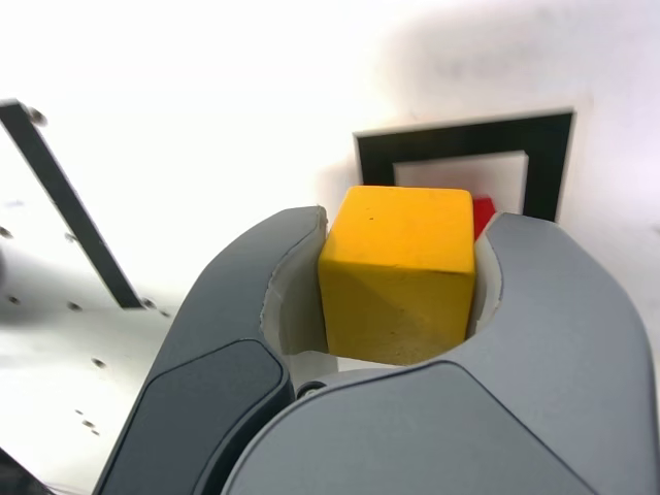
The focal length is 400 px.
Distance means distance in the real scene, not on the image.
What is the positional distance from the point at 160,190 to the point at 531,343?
0.214m

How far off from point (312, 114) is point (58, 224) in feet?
0.602

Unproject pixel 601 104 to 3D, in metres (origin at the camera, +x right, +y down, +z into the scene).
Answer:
(0.117, -0.061, 0.170)

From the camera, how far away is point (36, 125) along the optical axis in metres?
0.215

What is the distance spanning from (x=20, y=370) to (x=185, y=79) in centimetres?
34.0

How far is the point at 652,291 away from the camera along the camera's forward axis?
22.1 cm

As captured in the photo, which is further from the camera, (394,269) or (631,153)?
(631,153)

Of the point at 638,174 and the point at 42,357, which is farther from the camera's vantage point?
the point at 42,357

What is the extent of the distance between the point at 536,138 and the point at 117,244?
248 millimetres

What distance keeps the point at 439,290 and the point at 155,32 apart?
0.557 ft

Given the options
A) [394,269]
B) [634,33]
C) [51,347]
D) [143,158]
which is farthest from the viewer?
[51,347]

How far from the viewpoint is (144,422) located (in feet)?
0.208

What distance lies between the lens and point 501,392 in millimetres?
57

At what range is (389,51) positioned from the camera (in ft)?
0.557

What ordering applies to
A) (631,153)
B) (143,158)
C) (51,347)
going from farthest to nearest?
(51,347) > (143,158) > (631,153)

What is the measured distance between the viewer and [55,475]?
504 millimetres

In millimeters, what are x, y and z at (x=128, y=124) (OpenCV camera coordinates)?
(-103, -64, 207)

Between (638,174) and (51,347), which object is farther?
(51,347)

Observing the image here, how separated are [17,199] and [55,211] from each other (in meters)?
0.024

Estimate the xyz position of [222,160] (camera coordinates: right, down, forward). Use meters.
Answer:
(-0.055, -0.046, 0.212)

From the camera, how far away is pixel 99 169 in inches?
8.92

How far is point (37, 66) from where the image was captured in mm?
196

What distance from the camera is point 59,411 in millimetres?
403
